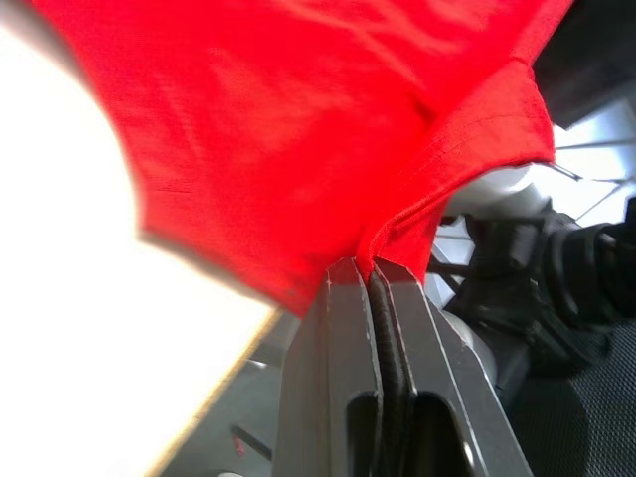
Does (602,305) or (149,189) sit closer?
(149,189)

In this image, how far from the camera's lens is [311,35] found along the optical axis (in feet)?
0.422

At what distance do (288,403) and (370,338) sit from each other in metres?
0.018

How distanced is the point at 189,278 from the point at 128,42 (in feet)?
0.219

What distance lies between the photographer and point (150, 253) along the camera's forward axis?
0.341ft

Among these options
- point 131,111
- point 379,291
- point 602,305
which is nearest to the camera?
point 379,291

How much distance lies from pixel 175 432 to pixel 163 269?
42 millimetres

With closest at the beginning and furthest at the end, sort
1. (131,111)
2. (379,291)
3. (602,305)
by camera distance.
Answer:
(379,291), (131,111), (602,305)

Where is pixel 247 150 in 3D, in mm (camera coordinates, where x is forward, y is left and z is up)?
(110, 20, 25)

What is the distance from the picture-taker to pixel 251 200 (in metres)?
0.105

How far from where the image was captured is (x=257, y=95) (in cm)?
11.8

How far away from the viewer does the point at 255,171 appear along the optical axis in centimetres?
10.9

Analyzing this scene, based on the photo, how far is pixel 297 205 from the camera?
10.8 centimetres

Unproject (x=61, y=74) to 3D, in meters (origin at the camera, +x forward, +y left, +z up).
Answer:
(0.108, 0.072, 0.046)

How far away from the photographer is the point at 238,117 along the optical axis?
114 millimetres

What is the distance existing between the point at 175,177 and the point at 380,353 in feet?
0.227

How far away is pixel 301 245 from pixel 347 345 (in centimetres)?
4.6

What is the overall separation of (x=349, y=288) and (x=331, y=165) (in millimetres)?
53

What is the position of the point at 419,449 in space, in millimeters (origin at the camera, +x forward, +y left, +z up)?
(60, -16, -33)

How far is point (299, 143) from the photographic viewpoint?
0.116 metres

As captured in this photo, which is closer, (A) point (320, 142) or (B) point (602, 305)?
(A) point (320, 142)

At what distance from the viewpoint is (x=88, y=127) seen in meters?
0.108
